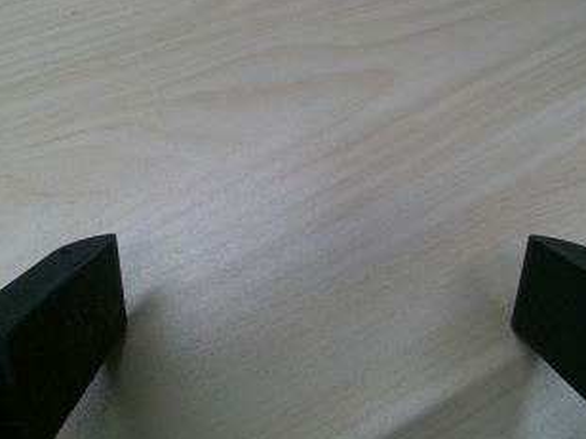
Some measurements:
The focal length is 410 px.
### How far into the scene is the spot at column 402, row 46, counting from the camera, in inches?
8.1 in from the camera.

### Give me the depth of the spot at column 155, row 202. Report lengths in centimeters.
About 16.0 cm.

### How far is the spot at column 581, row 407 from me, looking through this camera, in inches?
It's roughly 5.1 in from the lens.

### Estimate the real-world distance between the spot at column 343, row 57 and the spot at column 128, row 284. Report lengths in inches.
Roughly 5.6 in in a straight line.

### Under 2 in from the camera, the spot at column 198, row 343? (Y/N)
N.

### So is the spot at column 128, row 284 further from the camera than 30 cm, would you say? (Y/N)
N.

